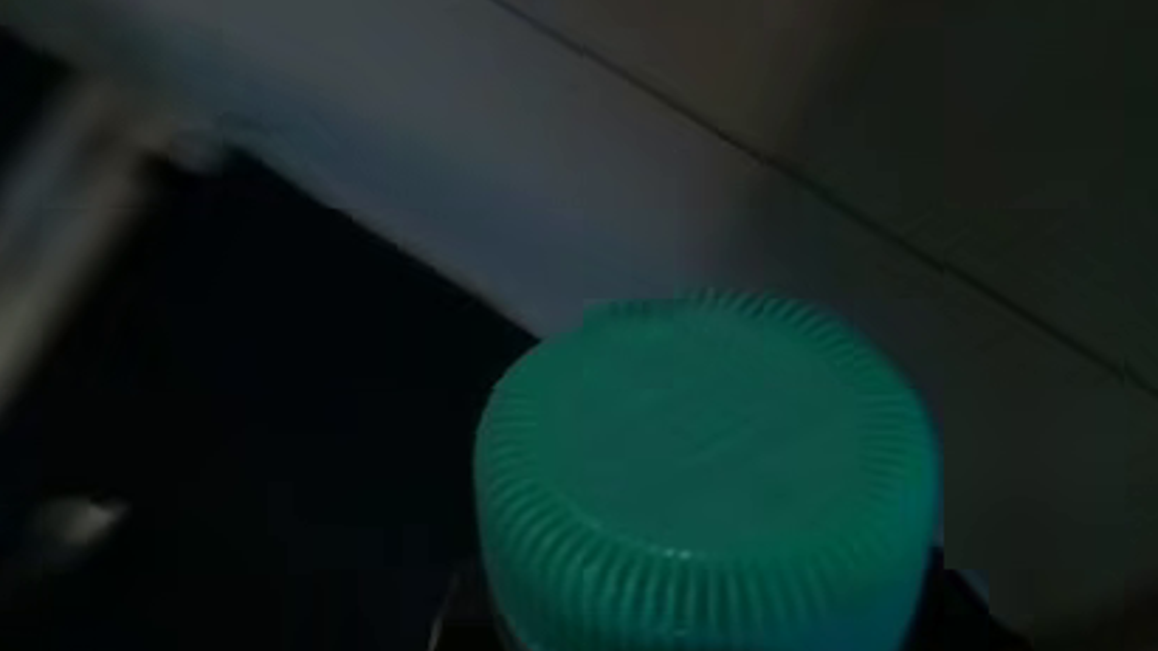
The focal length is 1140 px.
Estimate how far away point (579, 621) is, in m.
0.062
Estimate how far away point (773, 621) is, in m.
0.061
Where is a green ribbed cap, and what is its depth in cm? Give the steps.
Location: (711, 469)
Edges: (480, 524), (934, 524)
Size in the image = 934 - 480 = 454 px
True size ≈ 2.7 cm
Depth = focal length × true size / size in the image = 1140 × 2.7 / 454 = 6.8 cm
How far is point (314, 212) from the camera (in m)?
0.685
